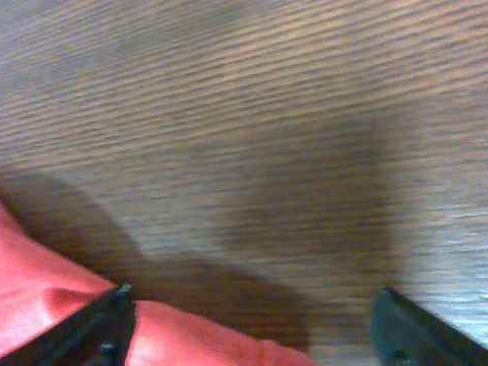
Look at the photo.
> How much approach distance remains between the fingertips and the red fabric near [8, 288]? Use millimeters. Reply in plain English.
The approach-axis offset between the TCP and the red fabric near [8, 288] is 22 mm.
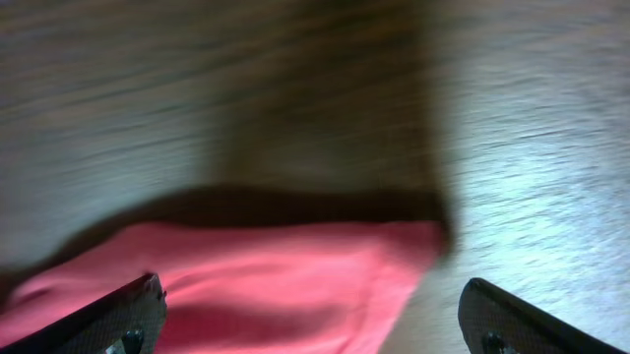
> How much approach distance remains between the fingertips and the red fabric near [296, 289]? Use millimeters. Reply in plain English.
The approach-axis offset between the TCP and the red fabric near [296, 289] is 9 mm.
